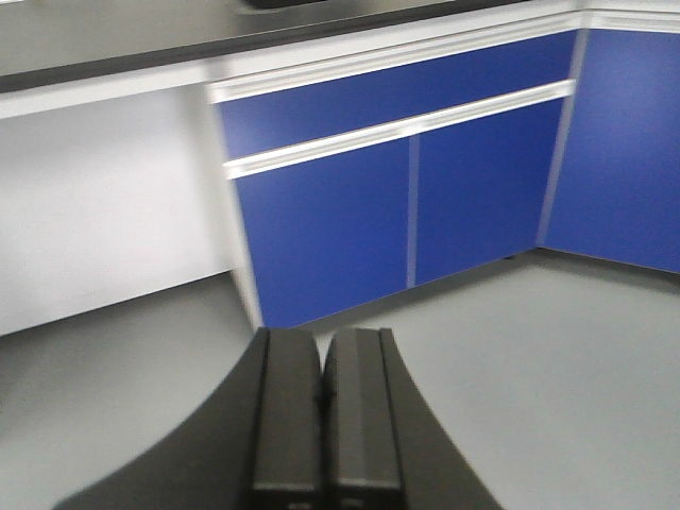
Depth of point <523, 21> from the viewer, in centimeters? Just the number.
95.6
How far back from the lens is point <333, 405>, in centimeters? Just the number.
9.0
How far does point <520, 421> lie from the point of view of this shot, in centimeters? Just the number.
108.6
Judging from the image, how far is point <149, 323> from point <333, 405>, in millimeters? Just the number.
1434
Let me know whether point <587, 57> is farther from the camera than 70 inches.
No.
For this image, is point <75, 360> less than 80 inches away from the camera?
Yes.
